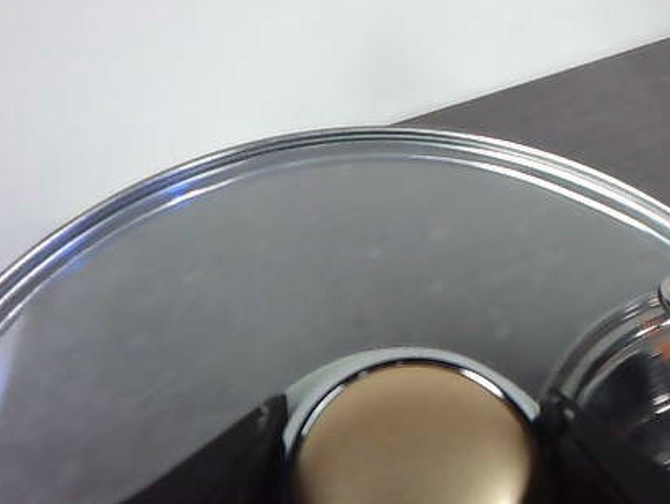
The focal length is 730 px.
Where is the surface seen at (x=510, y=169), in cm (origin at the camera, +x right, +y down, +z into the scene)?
(4.5, -2.2, 18.7)

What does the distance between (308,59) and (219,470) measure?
0.713m

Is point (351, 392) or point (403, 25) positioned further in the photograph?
point (403, 25)

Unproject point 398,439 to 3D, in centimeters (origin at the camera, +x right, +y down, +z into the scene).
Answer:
(0.9, 2.8, 10.8)

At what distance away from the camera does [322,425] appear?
0.364 ft

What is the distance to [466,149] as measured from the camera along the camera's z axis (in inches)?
7.41

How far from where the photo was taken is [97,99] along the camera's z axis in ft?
2.490

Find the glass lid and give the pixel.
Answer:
(211, 300)

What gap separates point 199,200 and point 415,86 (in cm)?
66.2

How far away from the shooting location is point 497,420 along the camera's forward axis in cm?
10.9

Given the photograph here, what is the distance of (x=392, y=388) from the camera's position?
112mm

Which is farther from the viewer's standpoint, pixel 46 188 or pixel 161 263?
pixel 46 188

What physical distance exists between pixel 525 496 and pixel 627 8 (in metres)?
0.804

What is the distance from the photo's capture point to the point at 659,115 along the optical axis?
2.451 feet

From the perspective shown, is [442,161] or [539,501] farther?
[442,161]

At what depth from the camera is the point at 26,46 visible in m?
0.714

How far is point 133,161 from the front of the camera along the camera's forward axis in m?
0.812

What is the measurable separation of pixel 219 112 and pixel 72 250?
0.633 m
